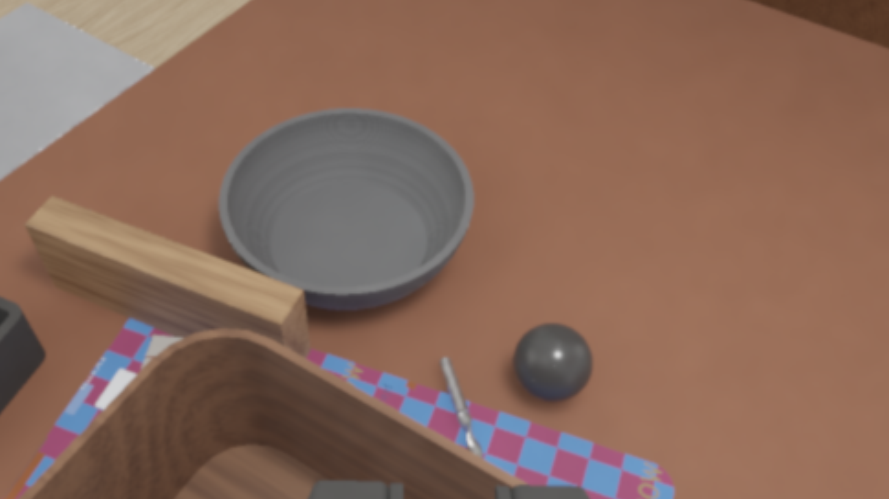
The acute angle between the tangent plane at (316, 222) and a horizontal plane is 0 degrees.
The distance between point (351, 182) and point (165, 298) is 6 inches.
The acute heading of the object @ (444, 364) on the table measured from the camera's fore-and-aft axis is 21 degrees.
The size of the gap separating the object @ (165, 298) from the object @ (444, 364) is 3 inches.
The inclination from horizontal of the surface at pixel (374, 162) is 55 degrees.
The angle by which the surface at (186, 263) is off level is 0 degrees.
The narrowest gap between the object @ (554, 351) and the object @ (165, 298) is 4 inches.
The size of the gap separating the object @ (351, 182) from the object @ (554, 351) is 2 inches.
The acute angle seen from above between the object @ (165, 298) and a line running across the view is 22 degrees.
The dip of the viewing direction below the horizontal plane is 50 degrees.
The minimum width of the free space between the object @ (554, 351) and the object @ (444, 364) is 1 inch.
